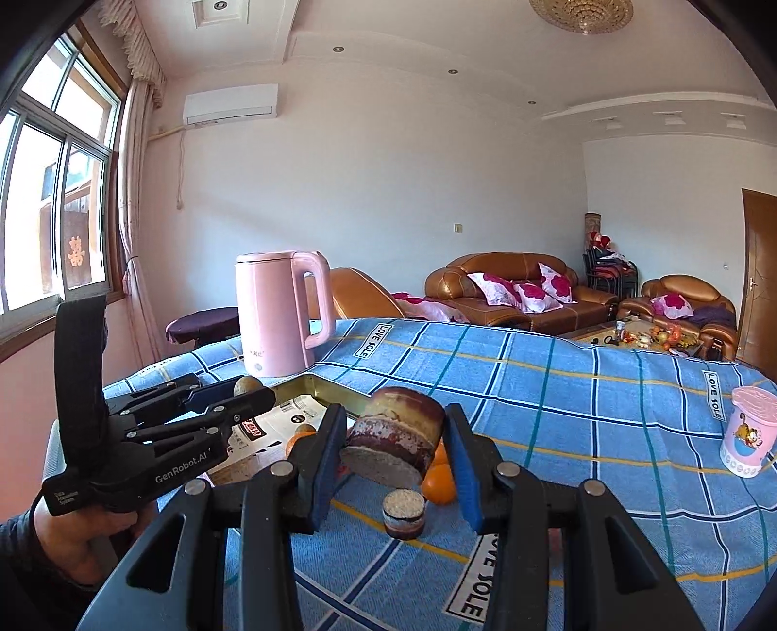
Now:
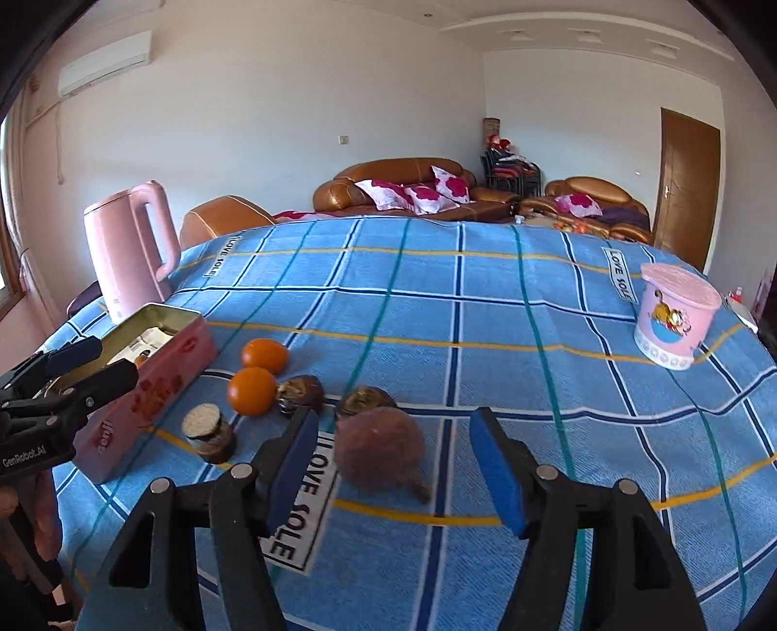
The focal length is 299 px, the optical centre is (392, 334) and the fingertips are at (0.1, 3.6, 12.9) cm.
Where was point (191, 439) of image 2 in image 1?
[394, 518]
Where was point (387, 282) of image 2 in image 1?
[538, 398]
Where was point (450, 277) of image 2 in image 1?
[587, 398]
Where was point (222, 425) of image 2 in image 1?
[424, 510]
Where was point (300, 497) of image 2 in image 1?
[485, 570]
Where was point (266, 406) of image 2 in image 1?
[451, 495]
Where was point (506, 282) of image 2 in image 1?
[630, 404]
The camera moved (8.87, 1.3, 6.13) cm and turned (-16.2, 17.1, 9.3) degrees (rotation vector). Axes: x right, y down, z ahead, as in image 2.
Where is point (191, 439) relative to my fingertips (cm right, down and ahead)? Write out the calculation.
In image 1: (394, 518)
Lens distortion: too large to triangulate
Estimated depth ~ 15.2 cm
Right of the camera ~ -12.9 cm
Down from the camera ~ 6.8 cm
Offset = (right, down, depth) - fingertips = (-12.9, 6.8, 15.2) - (0.1, 3.6, 12.9) = (-13.0, 3.2, 2.3) cm
Is that point where the fingertips would close? no
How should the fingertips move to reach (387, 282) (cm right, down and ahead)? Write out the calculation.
In image 1: (538, 398)
Lens distortion: too large to triangulate
Estimated depth ~ 34.5 cm
Right of the camera = (x - centre x) * depth / focal length = (387 - 392) * 34.5 / 299 = -0.6 cm
Down from the camera = (y - centre y) * depth / focal length = (282 - 334) * 34.5 / 299 = -6.0 cm
Offset = (right, down, depth) - fingertips = (-0.6, -6.0, 34.5) - (0.1, 3.6, 12.9) = (-0.7, -9.6, 21.6) cm
Is that point where the fingertips would close? no
